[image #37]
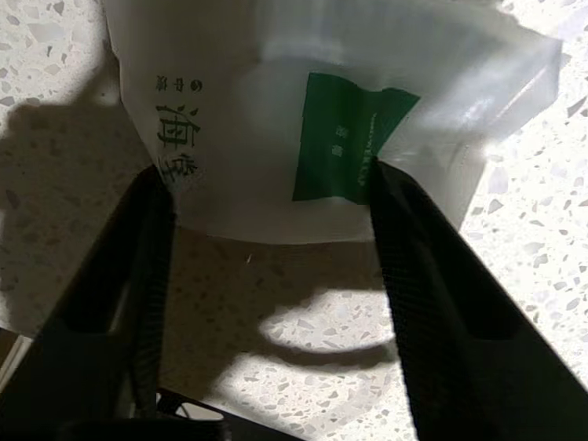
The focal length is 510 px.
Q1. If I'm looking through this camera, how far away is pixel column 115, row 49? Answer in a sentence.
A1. The depth is 4.4 in.

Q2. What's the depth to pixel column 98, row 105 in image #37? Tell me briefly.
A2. 4.7 in.

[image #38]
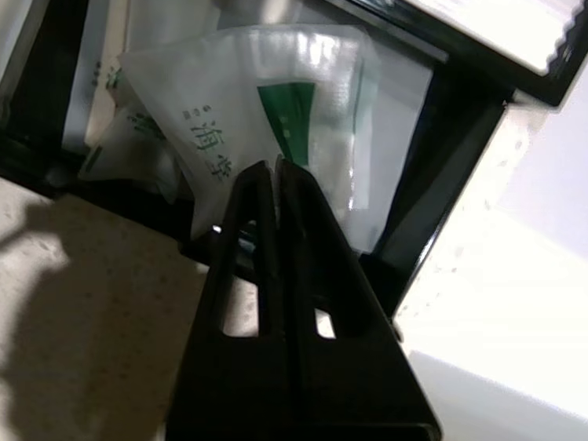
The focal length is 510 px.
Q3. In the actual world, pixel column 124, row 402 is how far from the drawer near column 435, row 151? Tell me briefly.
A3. Close to 6.9 in.

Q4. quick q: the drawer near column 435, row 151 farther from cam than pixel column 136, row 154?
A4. Yes

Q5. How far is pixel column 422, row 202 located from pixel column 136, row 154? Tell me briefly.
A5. 4.3 in or so.

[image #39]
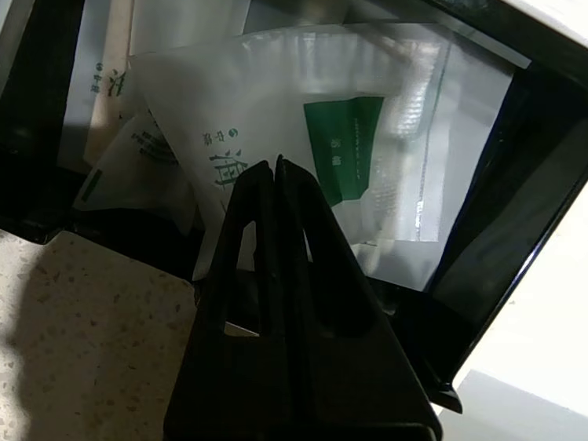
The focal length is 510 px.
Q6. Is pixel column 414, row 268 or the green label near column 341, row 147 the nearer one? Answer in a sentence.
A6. The green label near column 341, row 147 is closer to the camera.

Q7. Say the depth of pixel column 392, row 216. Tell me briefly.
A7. 6.6 in or so.

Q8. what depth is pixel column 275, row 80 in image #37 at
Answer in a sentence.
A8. The depth is 4.5 in.

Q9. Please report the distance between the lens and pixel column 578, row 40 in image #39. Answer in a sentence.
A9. The depth is 4.6 in.

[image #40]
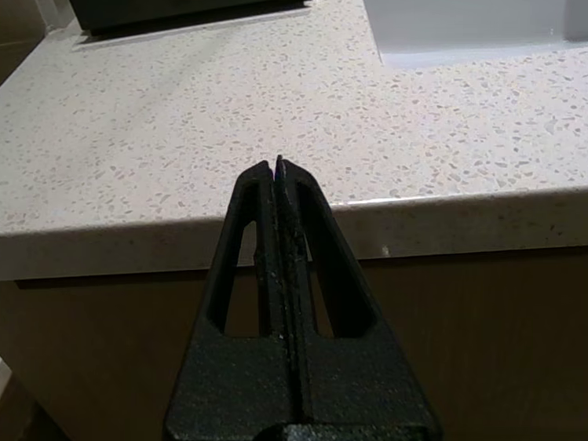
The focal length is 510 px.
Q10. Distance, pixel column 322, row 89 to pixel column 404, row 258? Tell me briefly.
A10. Close to 4.8 in.

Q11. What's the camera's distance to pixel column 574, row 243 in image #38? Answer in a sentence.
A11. Pixel column 574, row 243 in image #38 sits about 16.6 in away.

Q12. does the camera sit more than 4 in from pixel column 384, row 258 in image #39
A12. Yes

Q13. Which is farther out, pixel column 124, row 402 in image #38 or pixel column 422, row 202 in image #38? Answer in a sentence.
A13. Pixel column 124, row 402 in image #38 sits farther back.

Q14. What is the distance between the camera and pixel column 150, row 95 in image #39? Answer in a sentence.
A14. I'd say 5.1 in.

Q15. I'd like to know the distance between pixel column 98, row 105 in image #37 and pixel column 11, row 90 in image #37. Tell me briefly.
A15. Just about 0.8 in.

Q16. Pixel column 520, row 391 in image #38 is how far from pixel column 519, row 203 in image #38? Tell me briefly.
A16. Just about 5.8 in.

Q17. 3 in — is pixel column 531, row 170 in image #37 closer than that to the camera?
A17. No

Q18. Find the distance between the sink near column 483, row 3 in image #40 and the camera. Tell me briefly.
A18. 22.8 in from the camera.

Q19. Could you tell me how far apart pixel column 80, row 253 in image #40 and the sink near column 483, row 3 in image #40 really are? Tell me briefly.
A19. Just about 20.2 in.

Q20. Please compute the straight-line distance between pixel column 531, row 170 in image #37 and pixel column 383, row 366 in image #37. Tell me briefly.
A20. 3.0 in or so.

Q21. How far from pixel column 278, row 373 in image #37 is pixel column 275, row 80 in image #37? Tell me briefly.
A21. Straight line: 3.9 in.

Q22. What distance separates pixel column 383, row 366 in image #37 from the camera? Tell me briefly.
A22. Estimated at 6.8 in.

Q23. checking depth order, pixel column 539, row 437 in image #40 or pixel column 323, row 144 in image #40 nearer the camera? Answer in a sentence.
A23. That's pixel column 323, row 144 in image #40.

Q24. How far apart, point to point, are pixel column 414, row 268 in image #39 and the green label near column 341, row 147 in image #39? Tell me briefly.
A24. approx 2.1 in

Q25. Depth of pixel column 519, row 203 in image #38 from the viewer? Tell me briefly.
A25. Roughly 16.0 in.

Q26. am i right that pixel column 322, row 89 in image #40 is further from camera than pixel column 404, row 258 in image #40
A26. Yes

